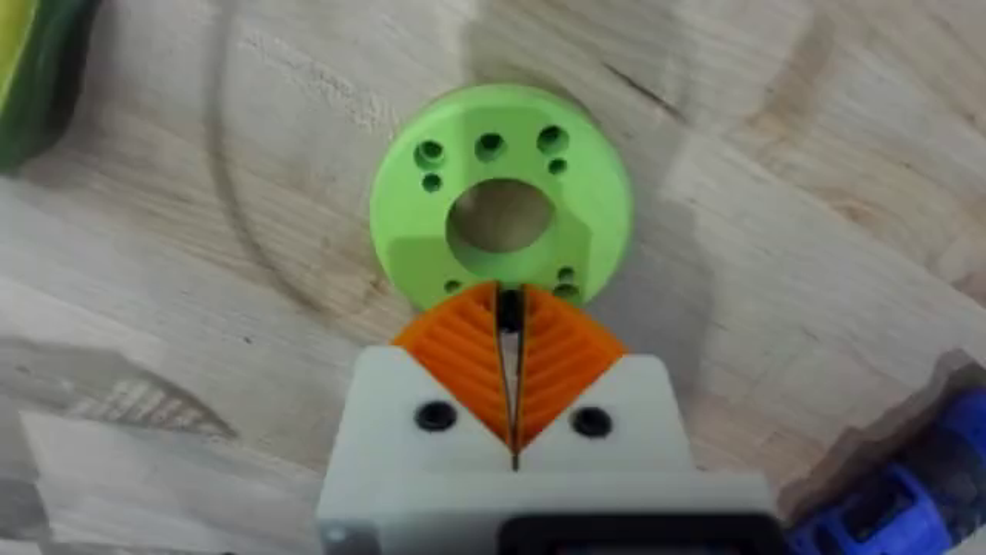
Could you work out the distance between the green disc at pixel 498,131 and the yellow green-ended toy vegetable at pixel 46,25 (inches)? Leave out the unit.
5.1
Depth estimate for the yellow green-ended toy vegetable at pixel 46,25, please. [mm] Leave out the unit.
159
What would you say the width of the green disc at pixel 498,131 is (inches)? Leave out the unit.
3.3
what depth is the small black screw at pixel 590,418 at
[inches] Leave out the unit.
5.5
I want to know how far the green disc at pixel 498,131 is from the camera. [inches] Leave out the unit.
6.7
